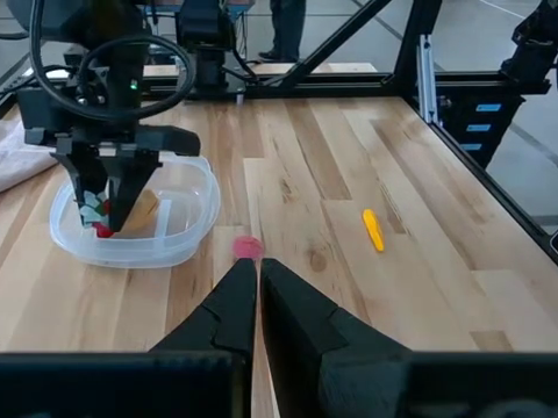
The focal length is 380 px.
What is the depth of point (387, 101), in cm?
69.7
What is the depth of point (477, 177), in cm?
51.3
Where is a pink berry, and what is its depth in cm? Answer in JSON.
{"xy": [248, 245], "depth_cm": 41.2}
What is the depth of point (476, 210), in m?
0.46
